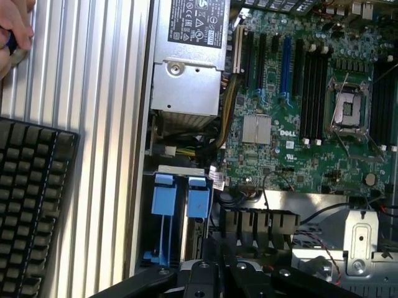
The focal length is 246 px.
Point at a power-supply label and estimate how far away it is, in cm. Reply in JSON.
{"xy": [195, 22], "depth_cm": 22.4}
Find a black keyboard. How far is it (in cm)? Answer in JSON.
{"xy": [31, 204], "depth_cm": 33.0}
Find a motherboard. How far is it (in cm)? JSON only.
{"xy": [291, 143], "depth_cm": 38.6}
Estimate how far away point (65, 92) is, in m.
0.369
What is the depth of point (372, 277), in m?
0.315
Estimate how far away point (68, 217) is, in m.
0.371
